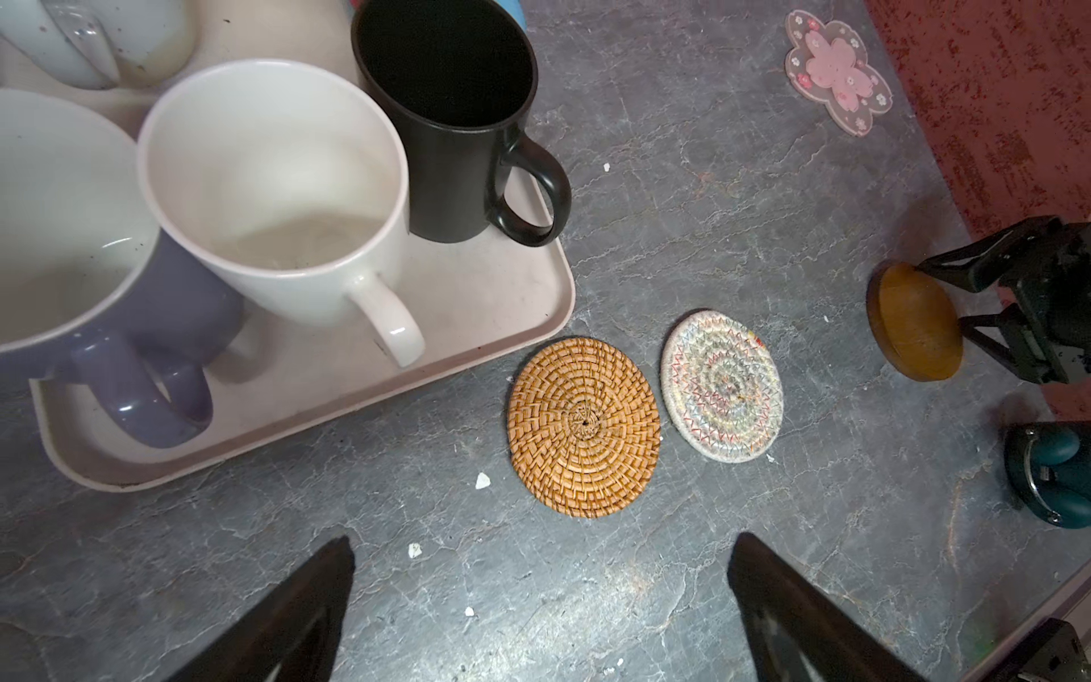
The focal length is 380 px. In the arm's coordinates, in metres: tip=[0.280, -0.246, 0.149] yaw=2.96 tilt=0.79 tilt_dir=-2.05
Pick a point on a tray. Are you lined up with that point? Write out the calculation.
Tray: pixel (486, 292)
Going straight down, the gripper lands at: (469, 502)
Gap right in the picture ≈ 0.005 m
Gap up in the picture ≈ 0.121 m
Picture right, in the arm's axes = (cos(yaw), sin(yaw)) = (cos(2.96), sin(2.96)) = (-0.984, 0.181)
Picture up, in the arm's axes = (-sin(yaw), cos(yaw)) = (-0.181, -0.984)
Move = gap right × picture right + gap up × picture up = 0.005 × (-0.984, 0.181) + 0.121 × (-0.181, -0.984) = (-0.027, -0.118) m
New position = tip + move = (0.280, -0.246) + (-0.027, -0.118) = (0.253, -0.364) m
Distance to move = √((-0.027)² + (-0.118)²) = 0.121 m
Lined up (within 0.02 m)? 0.121 ≥ 0.02, so no
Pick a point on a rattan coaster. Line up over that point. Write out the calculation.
Rattan coaster: pixel (581, 408)
Going straight down, the gripper lands at: (469, 502)
Gap right in the picture ≈ 0.070 m
Gap up in the picture ≈ 0.051 m
Picture right, in the arm's axes = (cos(yaw), sin(yaw)) = (cos(2.96), sin(2.96)) = (-0.984, 0.181)
Picture up, in the arm's axes = (-sin(yaw), cos(yaw)) = (-0.181, -0.984)
Move = gap right × picture right + gap up × picture up = 0.070 × (-0.984, 0.181) + 0.051 × (-0.181, -0.984) = (-0.078, -0.038) m
New position = tip + move = (0.280, -0.246) + (-0.078, -0.038) = (0.202, -0.284) m
Distance to move = √((-0.078)² + (-0.038)²) = 0.087 m
Lined up before moving (within 0.02 m)? 0.087 ≥ 0.02, so no
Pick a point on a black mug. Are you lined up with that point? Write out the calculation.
Black mug: pixel (445, 55)
Going straight down, the gripper lands at: (469, 502)
Gap right in the picture ≈ -0.032 m
Gap up in the picture ≈ 0.223 m
Picture right, in the arm's axes = (cos(yaw), sin(yaw)) = (cos(2.96), sin(2.96)) = (-0.984, 0.181)
Picture up, in the arm's axes = (-sin(yaw), cos(yaw)) = (-0.181, -0.984)
Move = gap right × picture right + gap up × picture up = -0.032 × (-0.984, 0.181) + 0.223 × (-0.181, -0.984) = (-0.009, -0.225) m
New position = tip + move = (0.280, -0.246) + (-0.009, -0.225) = (0.271, -0.471) m
Distance to move = √((-0.009)² + (-0.225)²) = 0.225 m
Lined up (within 0.02 m)? 0.225 ≥ 0.02, so no
